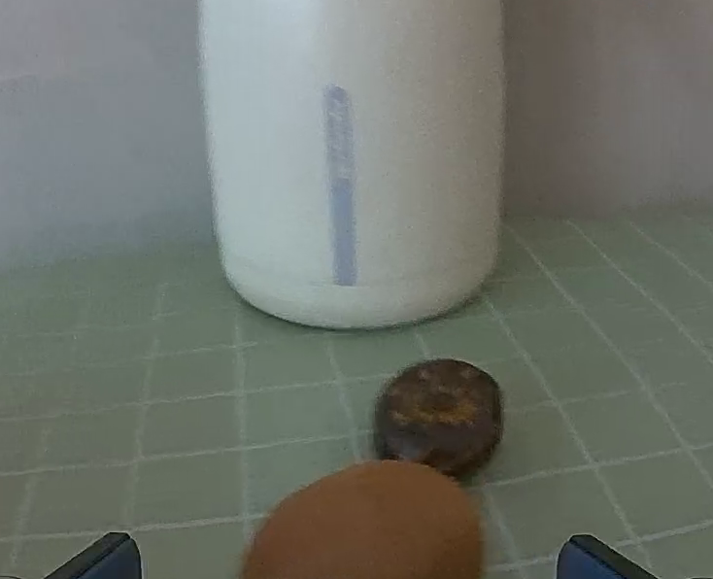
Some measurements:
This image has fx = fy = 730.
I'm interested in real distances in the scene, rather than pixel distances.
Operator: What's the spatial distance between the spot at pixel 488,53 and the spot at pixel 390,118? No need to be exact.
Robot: Around 5 centimetres.
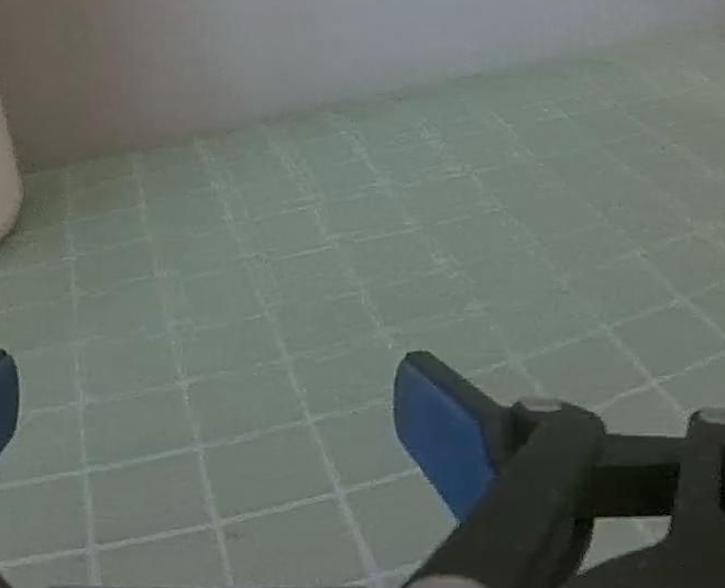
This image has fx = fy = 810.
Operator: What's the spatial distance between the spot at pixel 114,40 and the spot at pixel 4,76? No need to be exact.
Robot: Around 6 centimetres.
